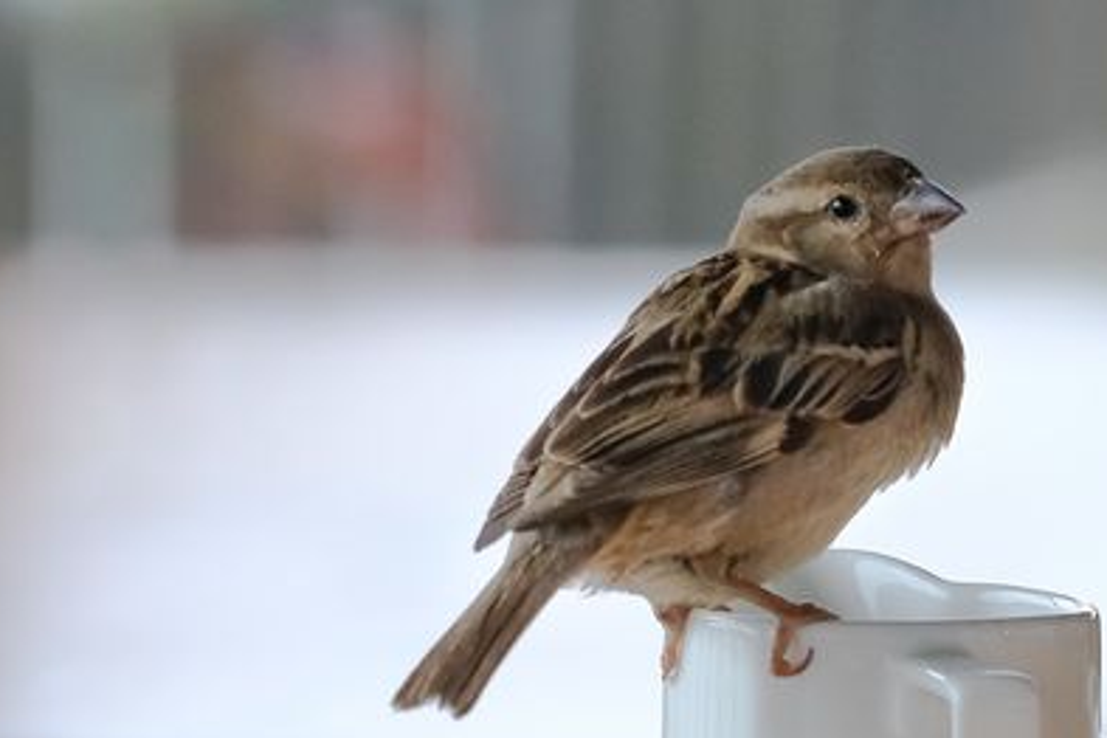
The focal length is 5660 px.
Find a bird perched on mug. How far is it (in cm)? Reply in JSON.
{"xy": [728, 423], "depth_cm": 113.8}
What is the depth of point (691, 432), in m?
1.134
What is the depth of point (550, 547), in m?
1.155
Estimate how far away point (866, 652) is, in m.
0.934
